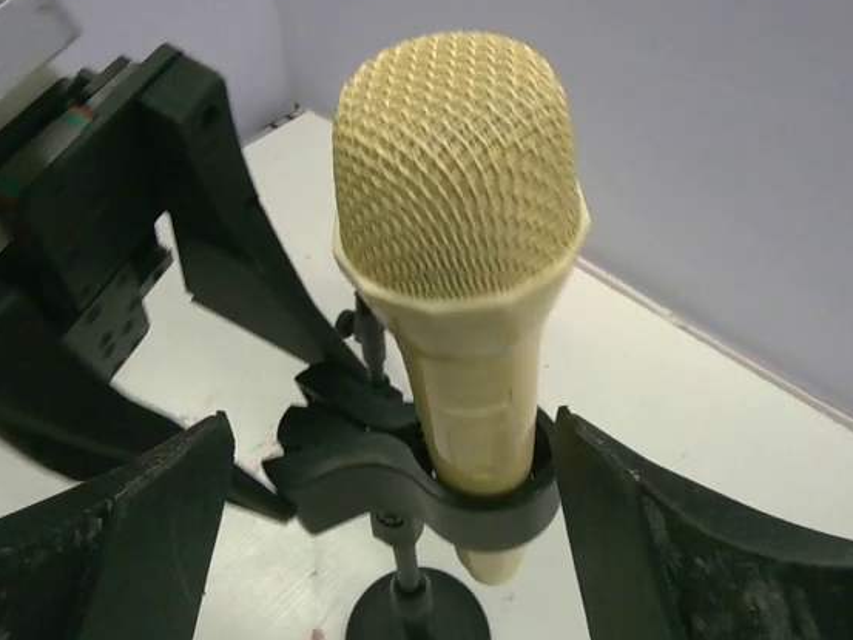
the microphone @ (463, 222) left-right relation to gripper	right
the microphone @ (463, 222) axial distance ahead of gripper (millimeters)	7
